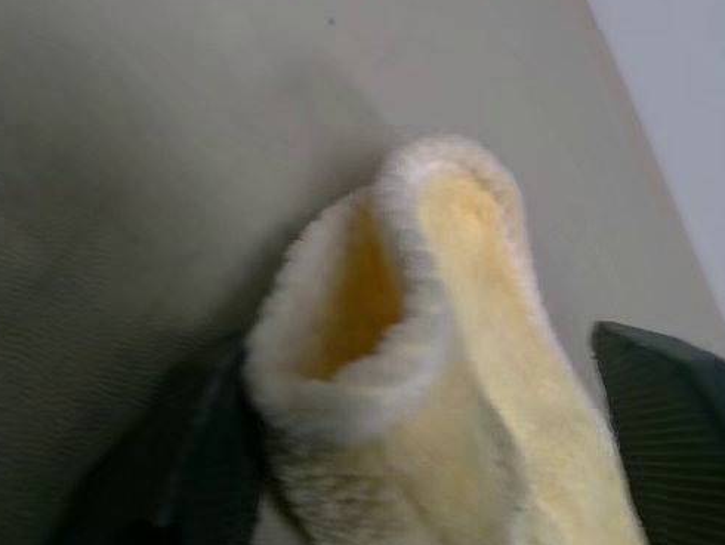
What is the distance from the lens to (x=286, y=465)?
0.261 ft

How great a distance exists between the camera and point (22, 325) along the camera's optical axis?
78 millimetres

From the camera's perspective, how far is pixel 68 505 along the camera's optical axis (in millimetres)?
64

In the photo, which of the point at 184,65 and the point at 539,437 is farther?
the point at 539,437

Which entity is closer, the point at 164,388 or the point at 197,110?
the point at 164,388

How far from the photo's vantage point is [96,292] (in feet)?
0.28

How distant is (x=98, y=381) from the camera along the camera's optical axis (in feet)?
0.26

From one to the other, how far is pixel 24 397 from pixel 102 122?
45 millimetres

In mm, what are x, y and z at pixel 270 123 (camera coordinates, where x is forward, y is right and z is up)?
(124, -19, 31)

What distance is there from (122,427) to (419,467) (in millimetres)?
42

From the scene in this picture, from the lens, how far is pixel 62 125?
90 millimetres

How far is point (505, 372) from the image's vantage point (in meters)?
0.15

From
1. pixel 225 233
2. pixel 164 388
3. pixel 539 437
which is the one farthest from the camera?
pixel 539 437

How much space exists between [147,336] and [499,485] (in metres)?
0.06

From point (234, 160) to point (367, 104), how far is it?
0.06 meters

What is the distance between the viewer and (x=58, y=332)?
0.263 ft

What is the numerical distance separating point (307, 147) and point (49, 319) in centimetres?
6.8

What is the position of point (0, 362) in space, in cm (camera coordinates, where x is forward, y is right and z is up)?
(7.5, -4.6, -1.1)

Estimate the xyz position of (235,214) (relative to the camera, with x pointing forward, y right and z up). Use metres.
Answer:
(0.107, -0.023, 0.010)

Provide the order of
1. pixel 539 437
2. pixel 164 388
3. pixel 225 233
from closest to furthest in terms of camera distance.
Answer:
pixel 164 388, pixel 225 233, pixel 539 437

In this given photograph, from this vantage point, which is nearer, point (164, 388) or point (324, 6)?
point (164, 388)

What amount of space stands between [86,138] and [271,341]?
0.142ft

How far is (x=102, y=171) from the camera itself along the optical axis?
0.09m
